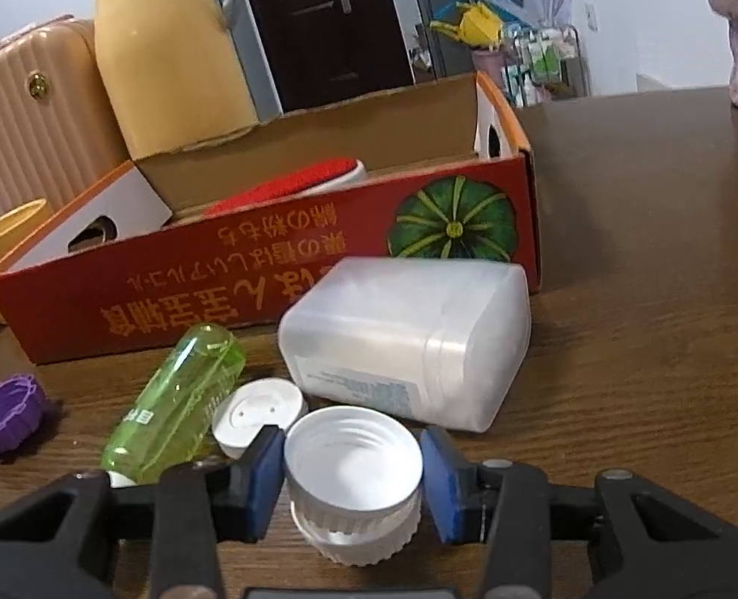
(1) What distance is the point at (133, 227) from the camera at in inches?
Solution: 17.5 inches
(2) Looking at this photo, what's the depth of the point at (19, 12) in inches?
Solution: 88.6 inches
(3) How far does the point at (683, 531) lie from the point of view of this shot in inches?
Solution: 2.8 inches
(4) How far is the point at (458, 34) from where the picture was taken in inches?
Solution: 99.2 inches
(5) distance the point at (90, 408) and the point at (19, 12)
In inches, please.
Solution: 121.9 inches
